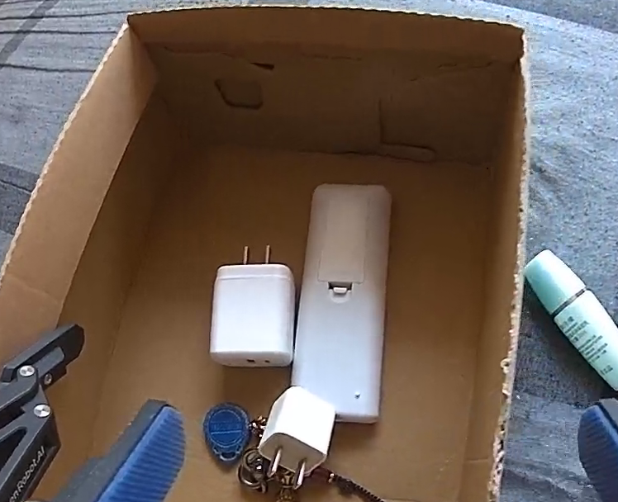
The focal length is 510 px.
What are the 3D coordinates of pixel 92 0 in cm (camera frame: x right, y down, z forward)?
(-24.6, -26.9, 47.3)

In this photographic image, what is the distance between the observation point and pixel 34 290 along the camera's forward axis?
21.6 centimetres

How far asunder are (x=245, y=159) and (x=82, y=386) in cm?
17.7

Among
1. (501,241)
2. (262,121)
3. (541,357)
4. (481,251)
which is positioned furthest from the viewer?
(262,121)

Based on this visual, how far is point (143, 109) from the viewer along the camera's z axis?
276 mm

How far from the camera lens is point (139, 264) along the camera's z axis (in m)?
0.316

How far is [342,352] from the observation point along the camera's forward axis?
0.255 meters

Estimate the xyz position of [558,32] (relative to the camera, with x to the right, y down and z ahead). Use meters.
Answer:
(0.191, -0.175, 0.340)

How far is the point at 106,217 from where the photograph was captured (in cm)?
27.3

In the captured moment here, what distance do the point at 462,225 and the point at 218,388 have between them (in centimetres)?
16.9

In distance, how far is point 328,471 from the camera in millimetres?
245

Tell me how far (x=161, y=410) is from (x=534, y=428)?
0.203 meters

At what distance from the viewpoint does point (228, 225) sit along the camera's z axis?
316 millimetres

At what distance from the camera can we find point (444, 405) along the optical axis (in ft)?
0.820

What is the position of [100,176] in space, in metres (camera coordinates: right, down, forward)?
(-0.111, -0.039, 0.251)

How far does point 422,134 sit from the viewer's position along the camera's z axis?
0.960 ft

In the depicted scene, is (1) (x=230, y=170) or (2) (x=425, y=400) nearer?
(2) (x=425, y=400)

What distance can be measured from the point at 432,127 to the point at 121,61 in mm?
182

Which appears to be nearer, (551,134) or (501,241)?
(501,241)

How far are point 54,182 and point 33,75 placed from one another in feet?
0.978

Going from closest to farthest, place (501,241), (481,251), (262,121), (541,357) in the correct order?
1. (501,241)
2. (541,357)
3. (481,251)
4. (262,121)

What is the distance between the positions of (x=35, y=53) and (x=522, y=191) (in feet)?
1.638

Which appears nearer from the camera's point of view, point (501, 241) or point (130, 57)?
point (501, 241)
